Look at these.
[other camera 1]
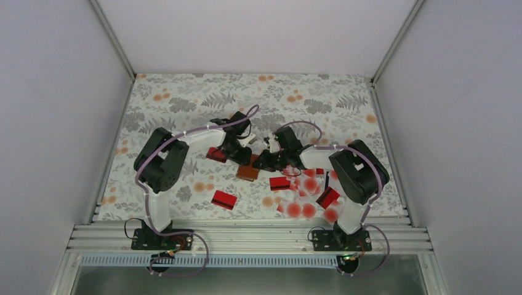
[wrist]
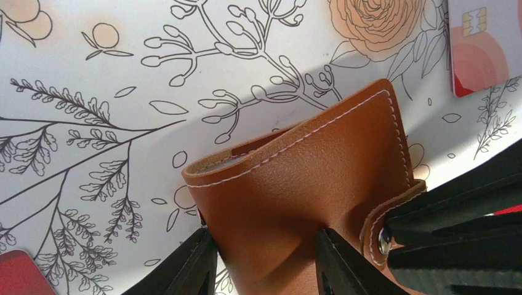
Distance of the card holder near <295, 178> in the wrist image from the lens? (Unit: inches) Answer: 3.3 in.
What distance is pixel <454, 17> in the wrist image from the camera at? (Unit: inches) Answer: 3.9 in.
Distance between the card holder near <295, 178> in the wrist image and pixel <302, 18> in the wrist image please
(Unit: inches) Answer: 2.1 in.
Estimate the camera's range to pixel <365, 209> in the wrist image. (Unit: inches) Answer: 3.7 in.
